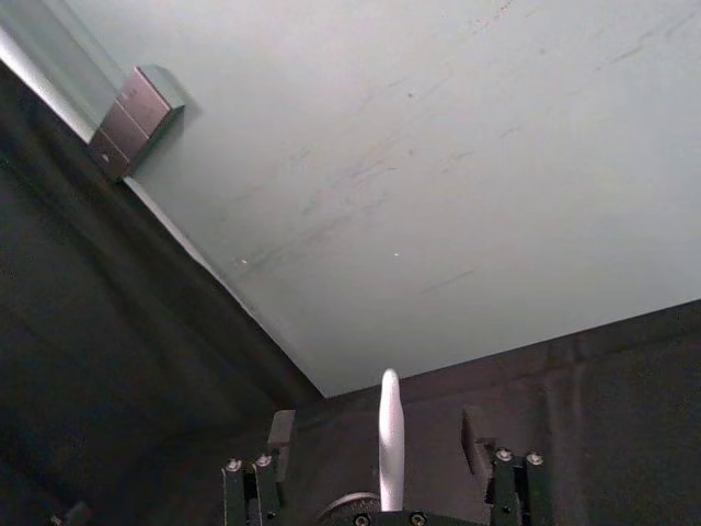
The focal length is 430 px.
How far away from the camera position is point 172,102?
0.765 metres

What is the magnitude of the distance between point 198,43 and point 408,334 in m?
0.657

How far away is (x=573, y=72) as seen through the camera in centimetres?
54.9

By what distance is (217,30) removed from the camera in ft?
2.250

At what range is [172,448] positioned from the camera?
83.0 cm

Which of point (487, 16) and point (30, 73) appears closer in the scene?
point (487, 16)

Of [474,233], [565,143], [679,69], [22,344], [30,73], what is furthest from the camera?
[30,73]

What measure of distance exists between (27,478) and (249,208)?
637 millimetres

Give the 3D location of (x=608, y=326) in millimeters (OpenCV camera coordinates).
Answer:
(219, 53, 362)

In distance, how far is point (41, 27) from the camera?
0.806 meters

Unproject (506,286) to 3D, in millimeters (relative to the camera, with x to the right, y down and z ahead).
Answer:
(272, 40, 747)

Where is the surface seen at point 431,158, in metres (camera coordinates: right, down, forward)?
(0.127, -0.165, 0.676)

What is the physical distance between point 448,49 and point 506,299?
0.421m

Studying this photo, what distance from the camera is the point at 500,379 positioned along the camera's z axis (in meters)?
0.398

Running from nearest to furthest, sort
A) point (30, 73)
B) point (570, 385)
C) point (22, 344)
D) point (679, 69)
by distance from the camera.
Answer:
point (570, 385) < point (679, 69) < point (22, 344) < point (30, 73)

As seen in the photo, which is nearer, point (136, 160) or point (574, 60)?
point (574, 60)

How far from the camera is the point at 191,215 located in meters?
0.939

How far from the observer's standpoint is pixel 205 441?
29.57 inches

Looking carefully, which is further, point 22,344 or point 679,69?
point 22,344

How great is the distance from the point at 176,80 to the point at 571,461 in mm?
806

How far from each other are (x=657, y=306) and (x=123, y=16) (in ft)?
3.286

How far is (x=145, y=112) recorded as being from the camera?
781 mm

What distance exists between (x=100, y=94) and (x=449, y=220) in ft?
2.363
